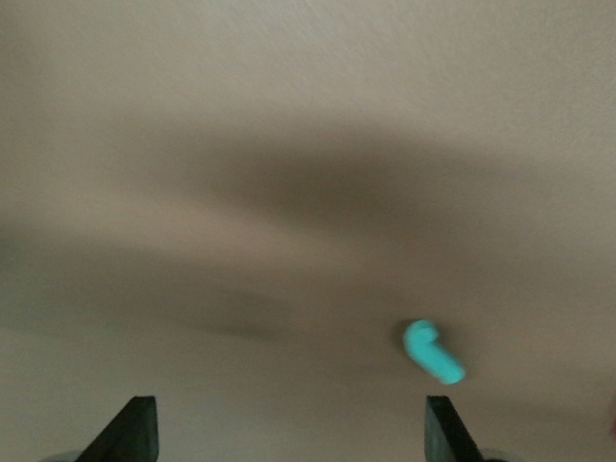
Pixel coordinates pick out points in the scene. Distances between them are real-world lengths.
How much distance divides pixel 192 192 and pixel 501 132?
4.89 inches

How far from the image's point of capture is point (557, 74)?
0.546 ft

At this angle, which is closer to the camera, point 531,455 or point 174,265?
point 174,265

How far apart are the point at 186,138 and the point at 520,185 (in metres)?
0.134

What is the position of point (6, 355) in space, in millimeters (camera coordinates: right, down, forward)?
(-140, 58, 213)

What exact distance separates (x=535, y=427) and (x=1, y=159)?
0.874ft

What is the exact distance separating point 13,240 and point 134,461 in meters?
0.115

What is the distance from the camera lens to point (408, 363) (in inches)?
8.21

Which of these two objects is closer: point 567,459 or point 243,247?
point 243,247

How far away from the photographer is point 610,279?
192 mm

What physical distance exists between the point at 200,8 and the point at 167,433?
192 millimetres

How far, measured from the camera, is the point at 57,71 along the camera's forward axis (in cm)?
17.2

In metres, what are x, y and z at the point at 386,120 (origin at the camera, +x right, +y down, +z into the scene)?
(0.030, -0.042, 0.174)

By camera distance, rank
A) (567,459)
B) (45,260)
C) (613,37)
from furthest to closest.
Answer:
(567,459)
(45,260)
(613,37)

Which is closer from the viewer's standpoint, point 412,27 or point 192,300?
point 412,27

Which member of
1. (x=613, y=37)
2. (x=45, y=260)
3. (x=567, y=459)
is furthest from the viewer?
(x=567, y=459)

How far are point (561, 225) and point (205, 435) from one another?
7.51 inches

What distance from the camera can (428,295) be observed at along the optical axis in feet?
0.646

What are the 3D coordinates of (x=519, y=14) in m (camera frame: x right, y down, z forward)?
(0.076, -0.078, 0.161)

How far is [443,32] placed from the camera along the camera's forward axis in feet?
0.536

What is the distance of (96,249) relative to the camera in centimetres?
19.5

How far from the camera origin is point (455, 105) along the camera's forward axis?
6.75 inches

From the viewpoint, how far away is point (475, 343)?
0.670 ft
